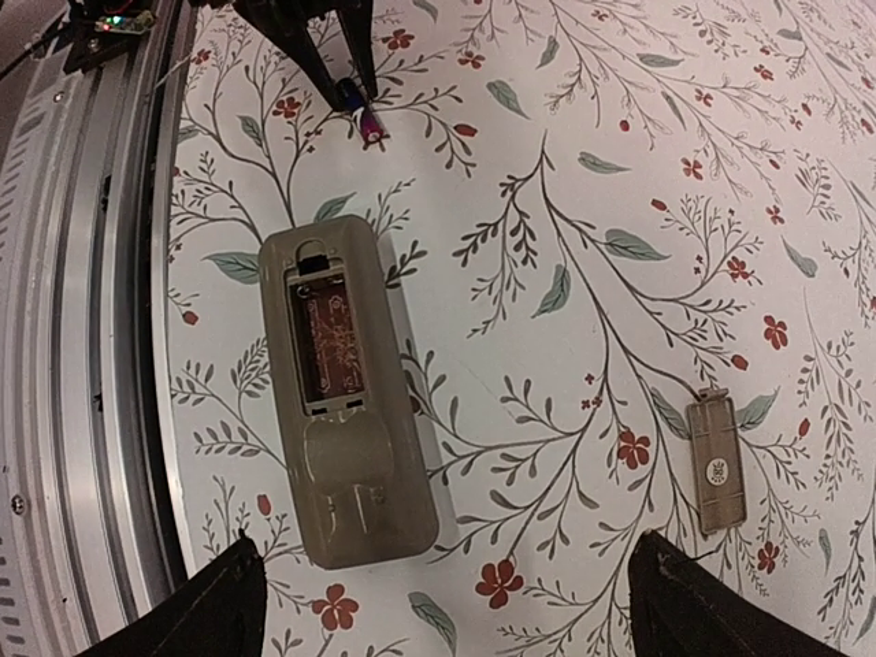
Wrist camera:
point-to-point distance the remote control seen at (349, 397)–the small tan plate seen at (715, 459)	6 in
width across the remote control	2 in
